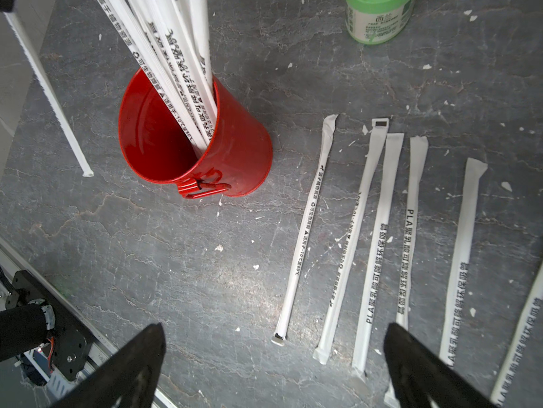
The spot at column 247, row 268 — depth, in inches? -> 10.5 in.
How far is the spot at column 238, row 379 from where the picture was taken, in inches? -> 10.4 in.
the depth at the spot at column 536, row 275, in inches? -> 7.1 in.
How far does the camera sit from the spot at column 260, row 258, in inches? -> 10.3 in.
